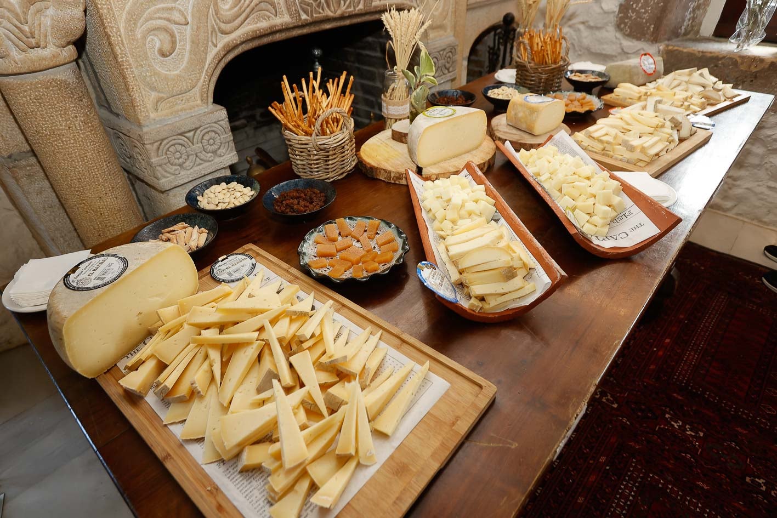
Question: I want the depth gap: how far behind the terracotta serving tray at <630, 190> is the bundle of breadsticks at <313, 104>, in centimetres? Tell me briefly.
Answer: Roughly 17.4 centimetres.

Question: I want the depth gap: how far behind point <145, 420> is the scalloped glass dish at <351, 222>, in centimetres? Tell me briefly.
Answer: Roughly 29.7 centimetres.

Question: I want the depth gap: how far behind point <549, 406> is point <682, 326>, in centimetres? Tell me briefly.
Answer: Roughly 81.9 centimetres.

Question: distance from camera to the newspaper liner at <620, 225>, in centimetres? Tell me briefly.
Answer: The camera is 93.2 centimetres from the newspaper liner at <620, 225>.

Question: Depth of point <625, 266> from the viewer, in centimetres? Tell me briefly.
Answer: About 88.1 centimetres from the camera.

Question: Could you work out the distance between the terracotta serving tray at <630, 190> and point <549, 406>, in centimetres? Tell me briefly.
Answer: Estimated: 50.5 centimetres.

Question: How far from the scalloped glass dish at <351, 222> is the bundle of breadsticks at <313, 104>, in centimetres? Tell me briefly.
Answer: Roughly 34.9 centimetres in a straight line.

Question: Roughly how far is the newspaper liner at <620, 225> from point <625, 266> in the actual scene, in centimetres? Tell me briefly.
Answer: Best guess: 9.5 centimetres.

